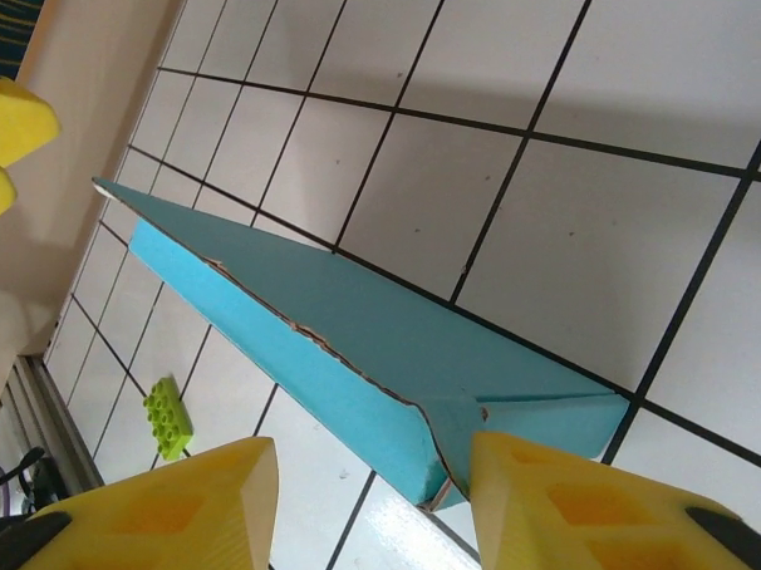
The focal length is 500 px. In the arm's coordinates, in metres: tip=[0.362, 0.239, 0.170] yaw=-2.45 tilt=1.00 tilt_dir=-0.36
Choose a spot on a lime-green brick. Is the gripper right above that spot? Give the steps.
Lime-green brick: at (168, 419)
Spot straight below the gripper: (416, 460)
Gap right in the image ~ -0.321 m
Gap up in the image ~ 0.033 m
Image right, in the arm's axes = (cos(yaw), sin(yaw)) = (cos(-2.45), sin(-2.45)) = (-0.770, -0.638)
Image up, in the arm's axes = (-sin(yaw), cos(yaw)) = (0.638, -0.770)
Move = gap right * image right + gap up * image up = -0.321 * (-0.770, -0.638) + 0.033 * (0.638, -0.770) = (0.268, 0.179) m
New position = tip + move = (0.362, 0.239) + (0.268, 0.179) = (0.630, 0.418) m
Distance to move = sqrt(0.268**2 + 0.179**2) = 0.322 m
Lined up (within 0.02 m)? 0.322 >= 0.02, so no
